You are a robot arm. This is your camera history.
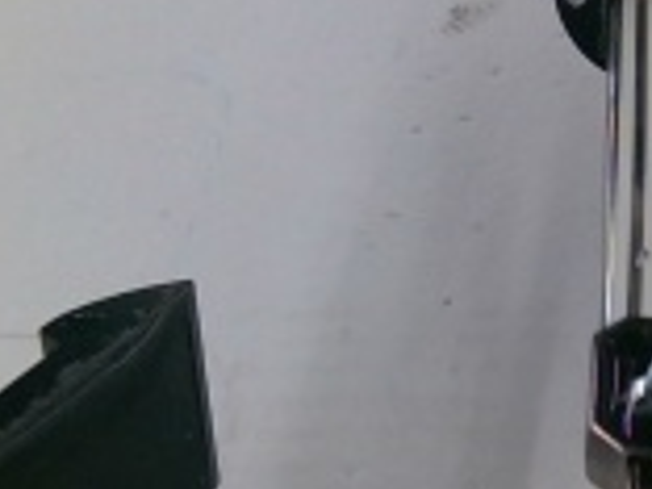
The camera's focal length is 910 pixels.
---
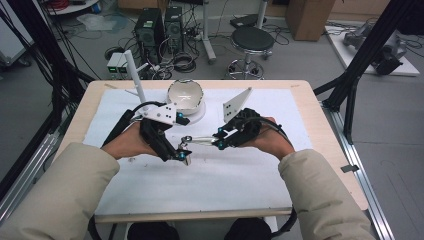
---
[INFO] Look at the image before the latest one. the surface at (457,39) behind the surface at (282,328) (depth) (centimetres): 6.4
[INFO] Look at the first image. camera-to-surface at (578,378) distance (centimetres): 27.4
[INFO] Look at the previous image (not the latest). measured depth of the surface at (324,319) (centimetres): 31.6
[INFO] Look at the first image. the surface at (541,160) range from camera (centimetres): 33.0
